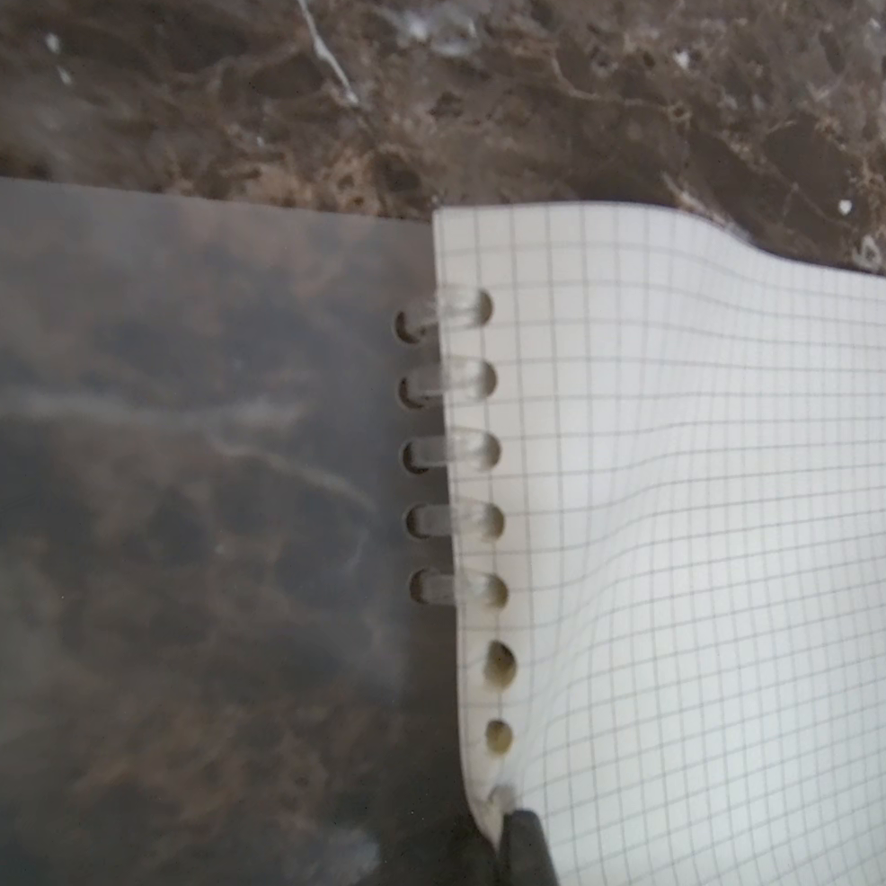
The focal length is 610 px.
1. What's the straight-line gap from fingertip to the small white notebook located at (739, 710)? Answer in inches.
2.2 in
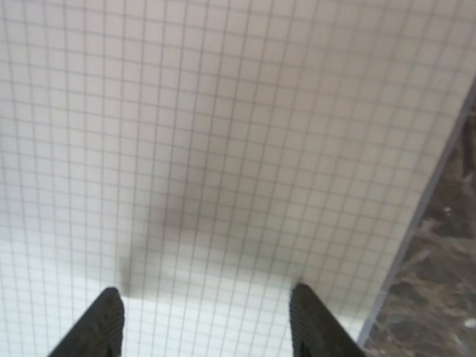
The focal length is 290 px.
2. What's the straight-line gap from fingertip to the grid page? Answer in inches.
2.8 in
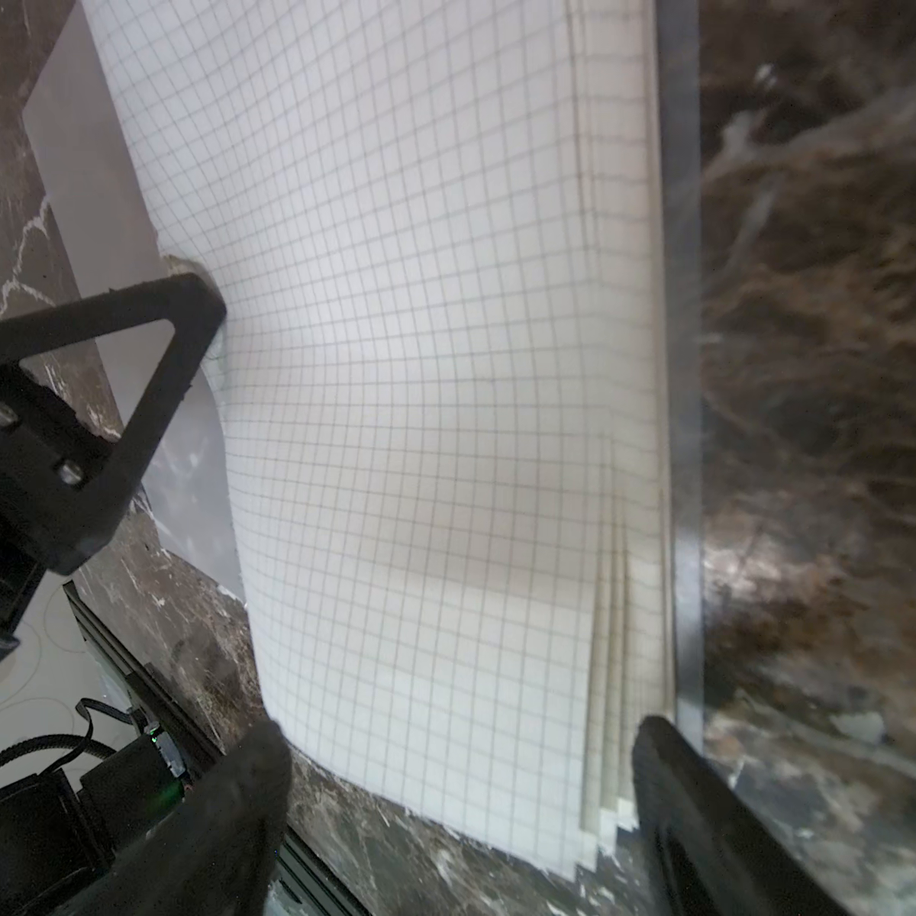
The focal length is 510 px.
3. What's the straight-line gap from fingertip to the larger white lined notebook? Answer in inches.
4.2 in
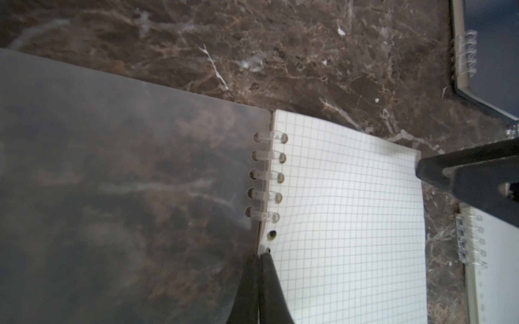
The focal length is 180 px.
4. What's the straight-line gap from fingertip to the small white notebook located at (346, 246)? Answer in inches.
2.5 in
